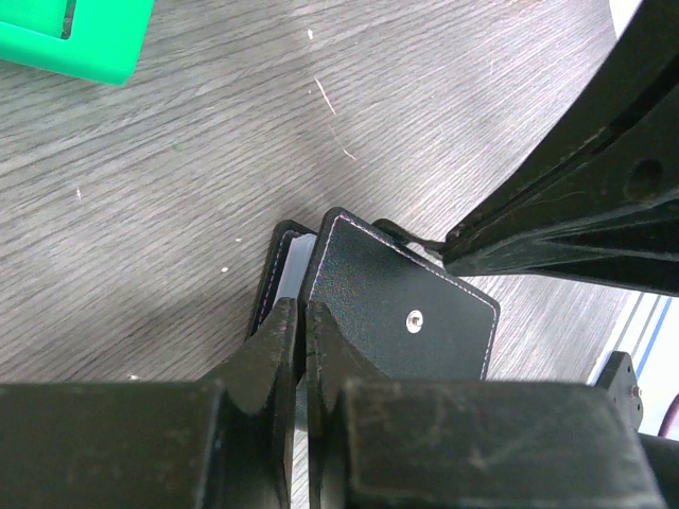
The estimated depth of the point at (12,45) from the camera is 3.5in.
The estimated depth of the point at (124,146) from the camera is 5.3in.
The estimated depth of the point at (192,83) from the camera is 5.9in.
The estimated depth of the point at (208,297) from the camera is 5.9in.
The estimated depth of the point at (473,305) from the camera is 7.7in.
